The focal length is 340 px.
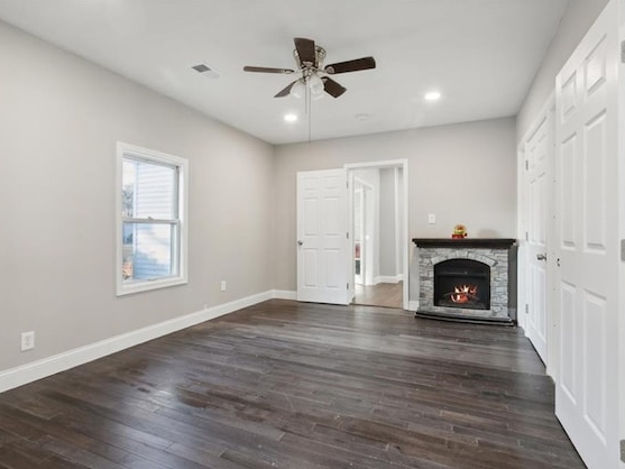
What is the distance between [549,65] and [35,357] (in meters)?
4.85

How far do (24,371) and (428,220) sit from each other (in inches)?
189

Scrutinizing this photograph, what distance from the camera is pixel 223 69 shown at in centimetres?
326

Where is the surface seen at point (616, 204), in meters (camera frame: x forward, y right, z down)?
(1.41, 1.25, -0.12)

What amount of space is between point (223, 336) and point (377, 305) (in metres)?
2.59

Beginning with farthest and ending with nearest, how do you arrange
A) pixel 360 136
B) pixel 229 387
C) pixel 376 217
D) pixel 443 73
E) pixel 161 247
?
pixel 376 217
pixel 360 136
pixel 161 247
pixel 443 73
pixel 229 387

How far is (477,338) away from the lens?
12.3 ft

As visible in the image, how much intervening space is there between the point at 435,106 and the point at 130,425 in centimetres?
440

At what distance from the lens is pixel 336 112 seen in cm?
445

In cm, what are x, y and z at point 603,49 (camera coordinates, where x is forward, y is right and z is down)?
(155, 132, -84)

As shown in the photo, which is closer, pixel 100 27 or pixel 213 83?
pixel 100 27

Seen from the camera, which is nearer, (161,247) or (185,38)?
(185,38)

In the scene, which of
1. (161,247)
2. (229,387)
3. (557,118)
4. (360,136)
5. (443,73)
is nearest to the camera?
(557,118)

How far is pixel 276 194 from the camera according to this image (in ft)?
20.0

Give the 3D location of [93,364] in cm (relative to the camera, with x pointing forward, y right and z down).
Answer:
(300, -195, 115)

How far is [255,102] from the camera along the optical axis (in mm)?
4081

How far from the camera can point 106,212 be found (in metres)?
3.25

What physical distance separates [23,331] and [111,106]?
214cm

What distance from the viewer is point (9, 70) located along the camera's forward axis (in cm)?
254

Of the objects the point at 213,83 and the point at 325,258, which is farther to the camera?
the point at 325,258

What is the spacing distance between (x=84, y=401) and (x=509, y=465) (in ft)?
8.63

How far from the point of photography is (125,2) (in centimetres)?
232

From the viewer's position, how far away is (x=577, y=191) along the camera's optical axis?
5.86ft
